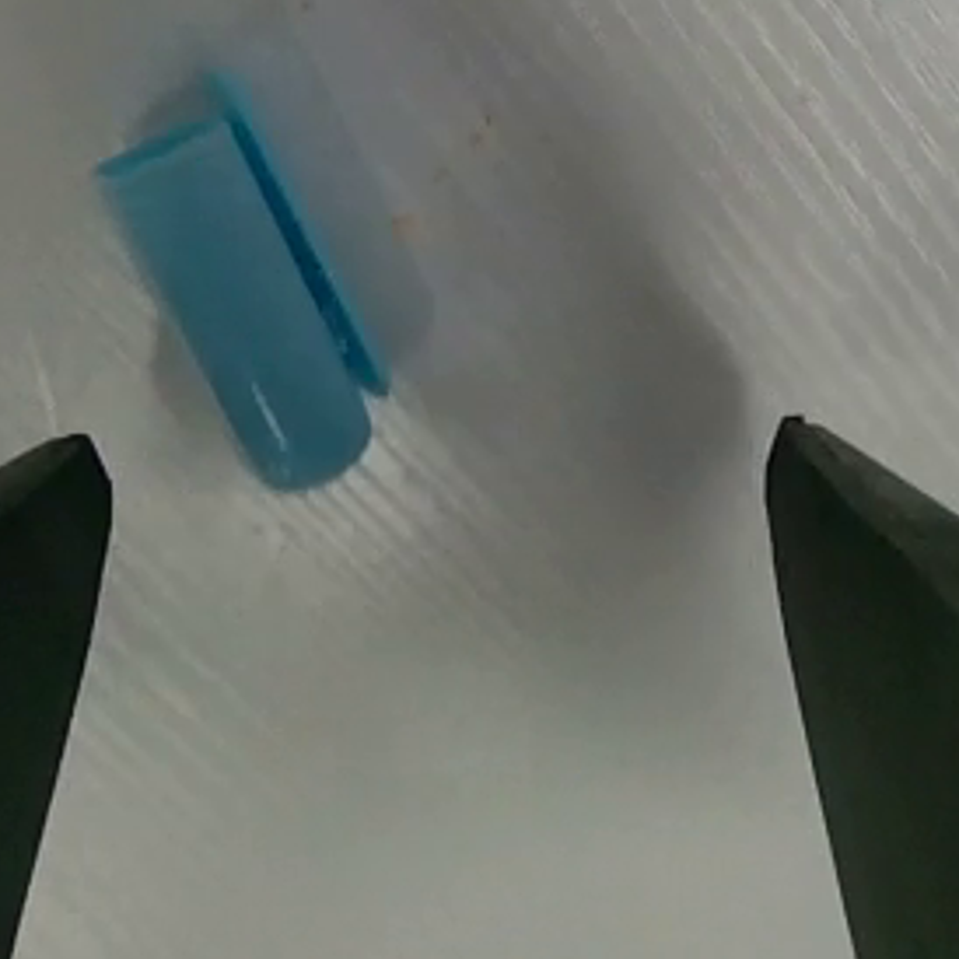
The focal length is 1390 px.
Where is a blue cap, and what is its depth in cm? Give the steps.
Location: (183, 190)
Endpoints: (157, 135), (328, 476)
Span in the image = √((328 - 157)² + (476 - 135)²) = 381 px
True span ≈ 4.2 cm
Distance from the camera = focal length × true span / span in the image = 1390 × 4.2 / 381 = 15.3 cm
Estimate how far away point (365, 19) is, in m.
0.150
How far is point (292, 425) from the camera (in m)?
0.152
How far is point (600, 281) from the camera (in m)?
0.158
